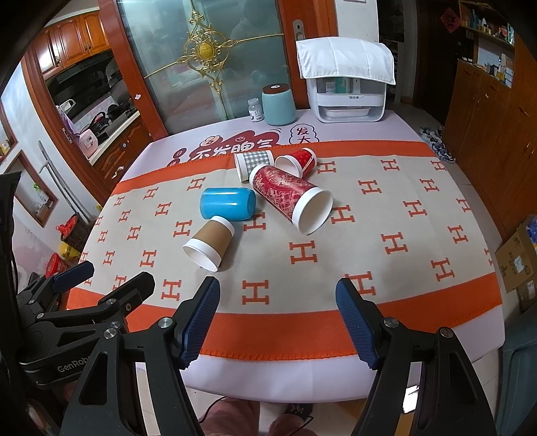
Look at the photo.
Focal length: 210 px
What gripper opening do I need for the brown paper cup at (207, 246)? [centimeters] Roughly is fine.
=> Around 7 cm.
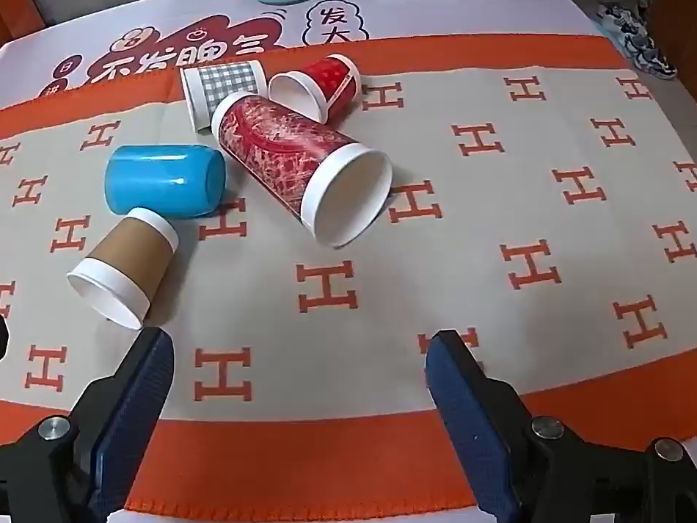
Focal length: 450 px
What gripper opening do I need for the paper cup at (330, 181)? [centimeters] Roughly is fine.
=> Around 8 cm.
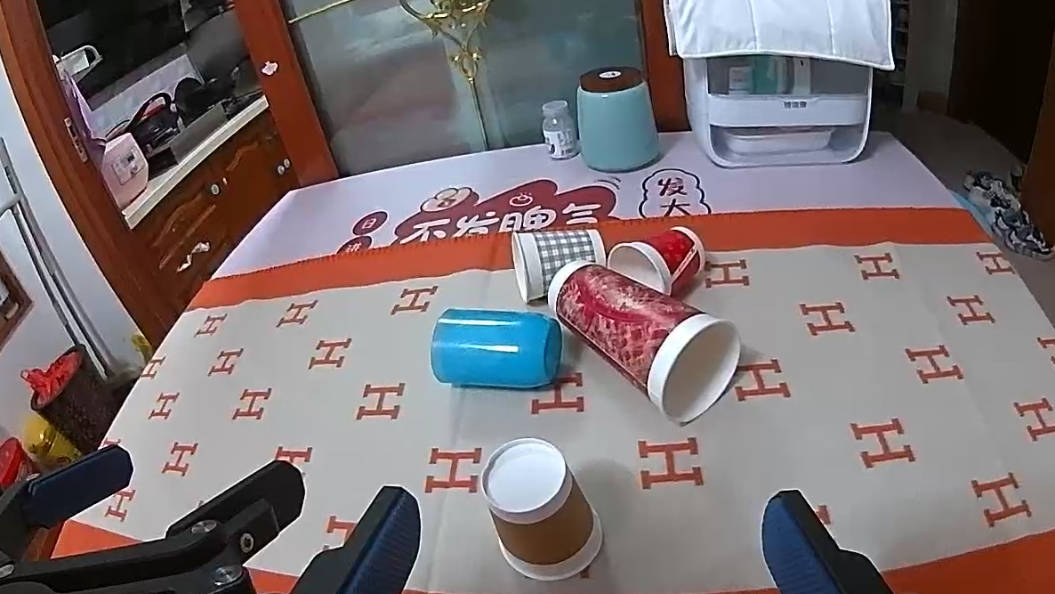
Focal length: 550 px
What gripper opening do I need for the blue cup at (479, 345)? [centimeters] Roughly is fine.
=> Around 7 cm.
